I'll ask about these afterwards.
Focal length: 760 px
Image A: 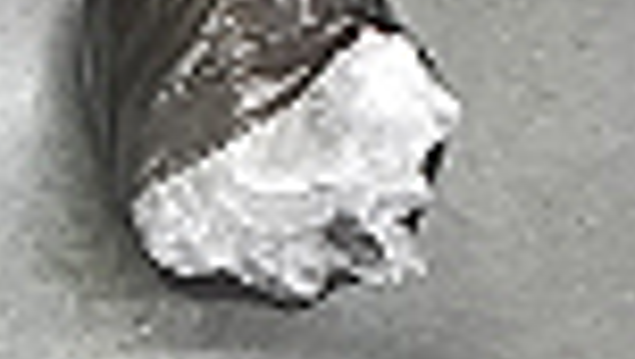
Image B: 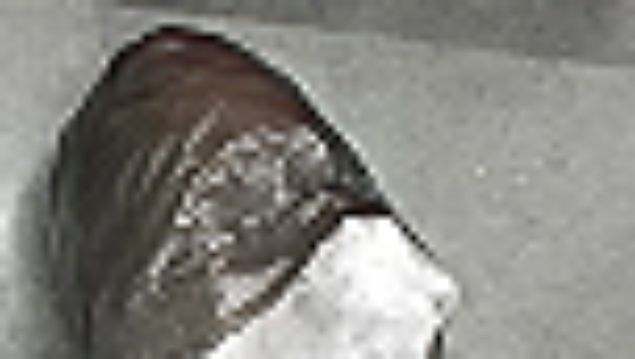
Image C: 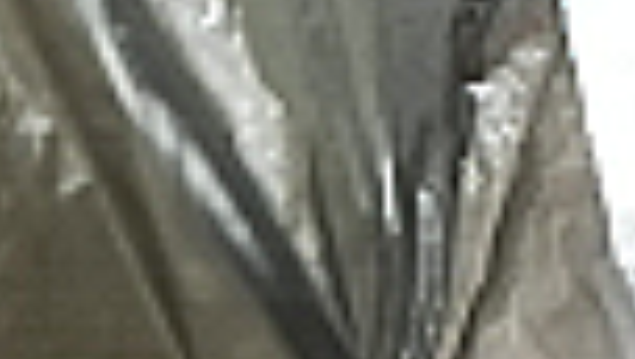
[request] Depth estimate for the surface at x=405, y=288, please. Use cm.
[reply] 13.8 centimeters
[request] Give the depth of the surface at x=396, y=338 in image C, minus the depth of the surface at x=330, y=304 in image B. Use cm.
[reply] -33.0 centimeters
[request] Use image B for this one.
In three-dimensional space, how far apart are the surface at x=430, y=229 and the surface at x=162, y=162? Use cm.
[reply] 49.8 centimeters
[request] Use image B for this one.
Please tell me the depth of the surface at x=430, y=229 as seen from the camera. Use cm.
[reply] 95.4 centimeters
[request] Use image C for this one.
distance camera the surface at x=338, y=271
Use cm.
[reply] 13.2 centimeters
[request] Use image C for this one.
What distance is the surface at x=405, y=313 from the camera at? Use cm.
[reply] 13.6 centimeters
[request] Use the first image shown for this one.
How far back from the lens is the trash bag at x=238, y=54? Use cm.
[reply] 53.2 centimeters
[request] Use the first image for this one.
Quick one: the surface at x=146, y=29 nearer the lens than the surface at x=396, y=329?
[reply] Yes
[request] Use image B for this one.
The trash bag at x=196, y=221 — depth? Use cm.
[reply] 49.5 centimeters
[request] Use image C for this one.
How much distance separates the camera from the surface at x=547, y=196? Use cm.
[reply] 15.3 centimeters
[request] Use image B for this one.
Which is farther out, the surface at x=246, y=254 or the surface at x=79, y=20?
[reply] The surface at x=79, y=20
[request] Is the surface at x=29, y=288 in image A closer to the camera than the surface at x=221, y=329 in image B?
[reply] No
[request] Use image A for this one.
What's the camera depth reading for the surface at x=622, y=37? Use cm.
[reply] 120.3 centimeters
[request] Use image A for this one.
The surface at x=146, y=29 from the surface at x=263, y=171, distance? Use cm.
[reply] 14.7 centimeters
